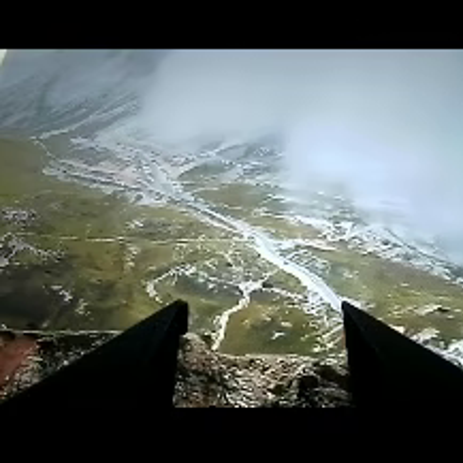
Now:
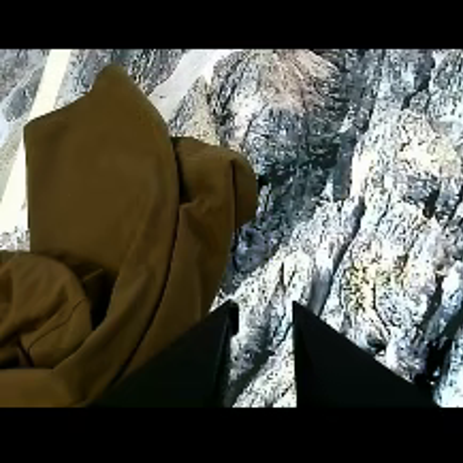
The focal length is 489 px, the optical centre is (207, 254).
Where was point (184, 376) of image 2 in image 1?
on the gripper
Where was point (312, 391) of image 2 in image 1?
on the gripper
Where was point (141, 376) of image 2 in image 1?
on the gripper
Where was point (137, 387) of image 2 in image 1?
on the gripper
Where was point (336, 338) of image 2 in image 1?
on the gripper
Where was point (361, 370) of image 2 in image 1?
on the gripper
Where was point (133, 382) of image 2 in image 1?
on the gripper
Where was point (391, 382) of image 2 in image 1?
on the gripper
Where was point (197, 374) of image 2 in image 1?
on the gripper
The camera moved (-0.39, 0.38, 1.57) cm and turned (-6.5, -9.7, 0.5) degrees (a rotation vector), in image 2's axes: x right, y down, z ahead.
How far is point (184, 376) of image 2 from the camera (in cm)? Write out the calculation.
In image 1: it moves with the camera, so can't triangulate
Depth ~ 11.1 cm
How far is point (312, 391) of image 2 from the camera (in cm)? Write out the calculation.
In image 1: it moves with the camera, so can't triangulate
Depth ~ 13.1 cm
